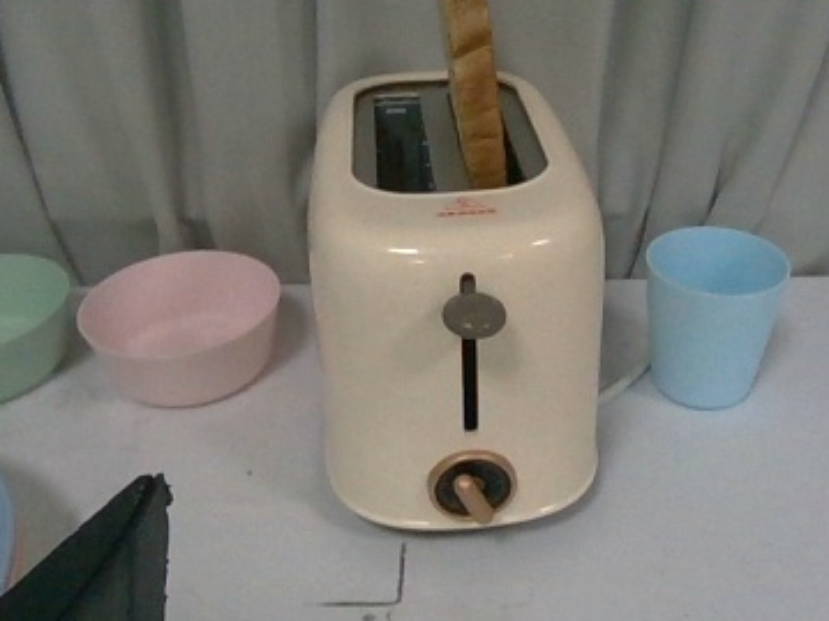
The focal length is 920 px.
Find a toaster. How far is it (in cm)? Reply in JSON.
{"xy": [458, 296], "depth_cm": 35.7}
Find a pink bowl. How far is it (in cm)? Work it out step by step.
Location: (181, 326)
Edges: (79, 328), (273, 328)
Span in the image = 273 - 79 = 194 px
True span ~ 11.2 cm
Depth = focal length * true span / span in the image = 920 * 11.2 / 194 = 53.1 cm
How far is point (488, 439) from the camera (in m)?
0.394
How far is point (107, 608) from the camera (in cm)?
8.6
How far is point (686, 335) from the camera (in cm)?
49.4
